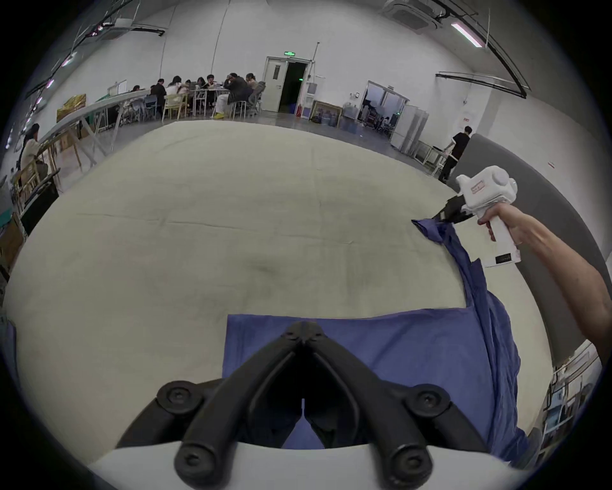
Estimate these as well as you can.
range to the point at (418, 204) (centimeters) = 50.2
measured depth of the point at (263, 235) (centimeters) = 25.3
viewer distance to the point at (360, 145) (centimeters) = 413.6
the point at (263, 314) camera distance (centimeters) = 17.5
